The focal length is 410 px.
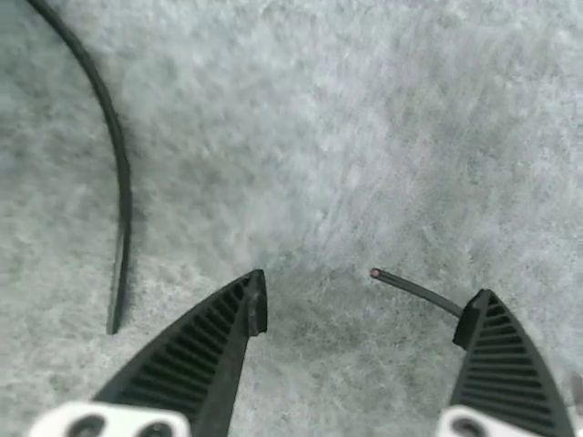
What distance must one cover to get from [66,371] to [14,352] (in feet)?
0.05

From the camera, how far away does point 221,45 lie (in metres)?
0.13

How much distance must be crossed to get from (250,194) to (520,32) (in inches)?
4.68

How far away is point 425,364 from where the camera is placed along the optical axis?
0.15 m

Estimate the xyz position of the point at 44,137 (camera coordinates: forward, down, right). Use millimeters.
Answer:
(123, -24, -76)

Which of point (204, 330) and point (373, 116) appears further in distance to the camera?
point (373, 116)

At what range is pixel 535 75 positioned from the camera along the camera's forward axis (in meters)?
0.16

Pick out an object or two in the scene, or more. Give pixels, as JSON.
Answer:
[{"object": "curved cord", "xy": [121, 164]}]

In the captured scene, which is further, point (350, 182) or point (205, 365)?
point (350, 182)

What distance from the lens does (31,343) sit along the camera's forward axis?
12.4 centimetres

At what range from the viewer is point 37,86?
0.399 ft

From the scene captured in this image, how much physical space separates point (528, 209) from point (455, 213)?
3.1 cm

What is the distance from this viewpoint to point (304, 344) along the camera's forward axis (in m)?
0.14

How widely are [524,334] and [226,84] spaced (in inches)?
4.36

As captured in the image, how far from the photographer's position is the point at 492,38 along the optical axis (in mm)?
153

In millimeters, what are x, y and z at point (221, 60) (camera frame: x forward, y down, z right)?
(133, -51, -25)

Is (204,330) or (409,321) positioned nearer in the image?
(204,330)

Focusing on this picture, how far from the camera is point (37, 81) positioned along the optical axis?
0.12 meters
